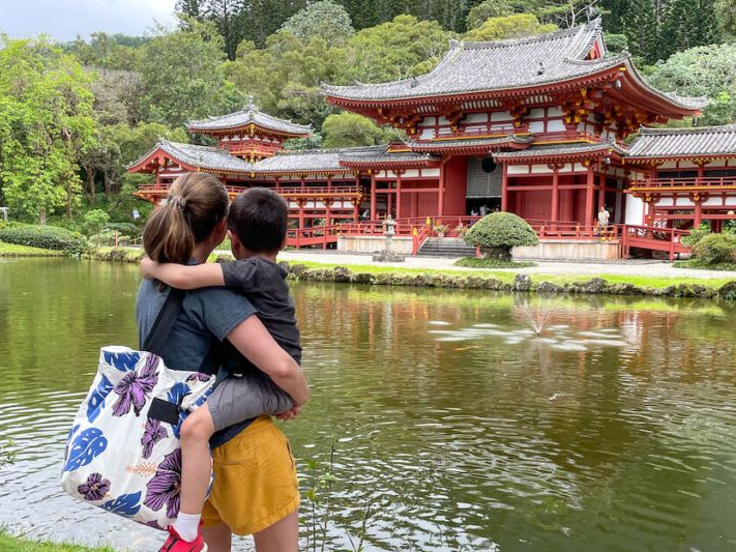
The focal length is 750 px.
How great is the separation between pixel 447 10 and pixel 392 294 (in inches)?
1834

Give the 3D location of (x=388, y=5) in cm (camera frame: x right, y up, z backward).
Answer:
(173, 2201, -6258)

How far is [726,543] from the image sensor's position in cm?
456

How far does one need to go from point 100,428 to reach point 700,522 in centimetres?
418

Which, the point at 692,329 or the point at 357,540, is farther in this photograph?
the point at 692,329

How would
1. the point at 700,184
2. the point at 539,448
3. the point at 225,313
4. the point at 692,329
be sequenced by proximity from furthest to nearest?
the point at 700,184 → the point at 692,329 → the point at 539,448 → the point at 225,313

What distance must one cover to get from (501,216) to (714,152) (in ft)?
24.4

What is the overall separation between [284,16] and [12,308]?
55163 mm

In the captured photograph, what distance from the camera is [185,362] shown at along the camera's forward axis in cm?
225

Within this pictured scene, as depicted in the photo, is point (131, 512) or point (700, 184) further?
point (700, 184)

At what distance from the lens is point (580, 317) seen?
14.6m

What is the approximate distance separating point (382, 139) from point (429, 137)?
12938 millimetres

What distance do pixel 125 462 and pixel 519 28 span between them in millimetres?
49698

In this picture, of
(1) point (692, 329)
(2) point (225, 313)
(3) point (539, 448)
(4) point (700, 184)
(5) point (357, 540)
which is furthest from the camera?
(4) point (700, 184)

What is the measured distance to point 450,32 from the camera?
178ft

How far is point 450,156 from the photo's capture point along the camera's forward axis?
3013 centimetres

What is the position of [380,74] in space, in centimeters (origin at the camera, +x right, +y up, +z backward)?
(80, 1251, -4743)

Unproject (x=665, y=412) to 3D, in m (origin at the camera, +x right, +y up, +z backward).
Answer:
(3.05, -1.40, -7.56)

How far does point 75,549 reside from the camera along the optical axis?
411 centimetres

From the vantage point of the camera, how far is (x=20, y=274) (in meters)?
24.3

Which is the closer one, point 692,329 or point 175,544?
point 175,544

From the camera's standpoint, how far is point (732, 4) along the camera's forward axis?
48.2 ft

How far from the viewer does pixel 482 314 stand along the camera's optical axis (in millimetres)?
15152
